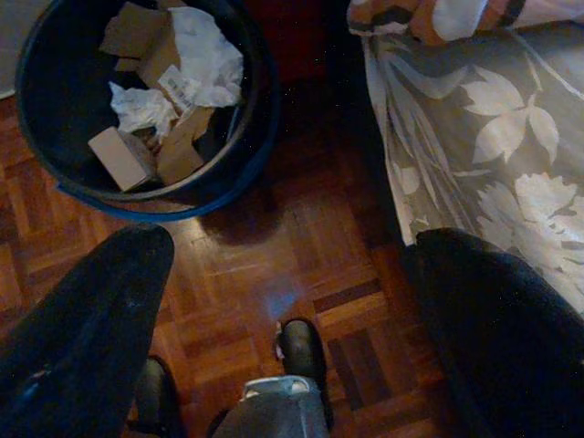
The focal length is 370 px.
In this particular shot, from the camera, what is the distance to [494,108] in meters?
0.26

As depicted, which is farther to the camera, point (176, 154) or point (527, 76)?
point (176, 154)

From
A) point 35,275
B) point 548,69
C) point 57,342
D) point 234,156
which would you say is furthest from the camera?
point 35,275

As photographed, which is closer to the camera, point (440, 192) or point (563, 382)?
point (563, 382)

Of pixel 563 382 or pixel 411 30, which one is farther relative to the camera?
pixel 411 30

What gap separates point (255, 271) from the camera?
26.29 inches

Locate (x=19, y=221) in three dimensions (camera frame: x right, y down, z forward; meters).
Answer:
(-0.522, 0.010, 0.706)

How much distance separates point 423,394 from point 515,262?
0.65 metres

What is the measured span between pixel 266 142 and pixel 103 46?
0.863ft

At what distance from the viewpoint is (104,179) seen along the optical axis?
18.42 inches

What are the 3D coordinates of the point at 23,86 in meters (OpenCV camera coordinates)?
(-0.307, -0.150, 0.420)

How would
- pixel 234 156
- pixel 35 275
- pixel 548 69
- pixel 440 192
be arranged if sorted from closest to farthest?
pixel 548 69 < pixel 440 192 < pixel 234 156 < pixel 35 275

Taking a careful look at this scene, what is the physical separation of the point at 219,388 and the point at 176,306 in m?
0.17

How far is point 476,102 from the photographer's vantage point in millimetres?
270

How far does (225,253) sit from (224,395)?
0.826 feet

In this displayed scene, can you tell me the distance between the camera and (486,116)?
26.7 centimetres

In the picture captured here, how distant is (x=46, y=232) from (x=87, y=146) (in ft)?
1.03

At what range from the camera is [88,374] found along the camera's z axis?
6.0 centimetres

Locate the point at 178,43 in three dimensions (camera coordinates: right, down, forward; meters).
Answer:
(-0.148, -0.231, 0.486)

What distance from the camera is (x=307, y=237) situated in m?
0.67

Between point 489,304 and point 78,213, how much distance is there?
2.496ft

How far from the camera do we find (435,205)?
0.38 metres

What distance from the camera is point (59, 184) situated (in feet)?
1.43
